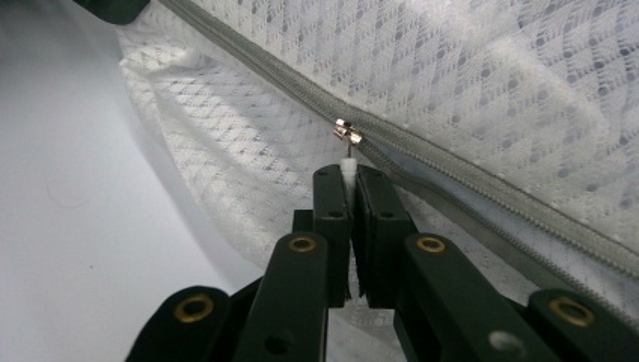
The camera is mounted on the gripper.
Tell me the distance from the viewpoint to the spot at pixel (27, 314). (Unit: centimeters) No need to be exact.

13 cm

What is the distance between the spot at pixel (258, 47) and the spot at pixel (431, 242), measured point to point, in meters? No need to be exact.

0.09 m

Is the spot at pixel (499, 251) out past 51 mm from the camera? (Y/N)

Y

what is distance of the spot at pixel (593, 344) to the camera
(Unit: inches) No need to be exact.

2 in

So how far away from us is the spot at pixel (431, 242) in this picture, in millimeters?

67 mm

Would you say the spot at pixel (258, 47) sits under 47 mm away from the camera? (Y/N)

N

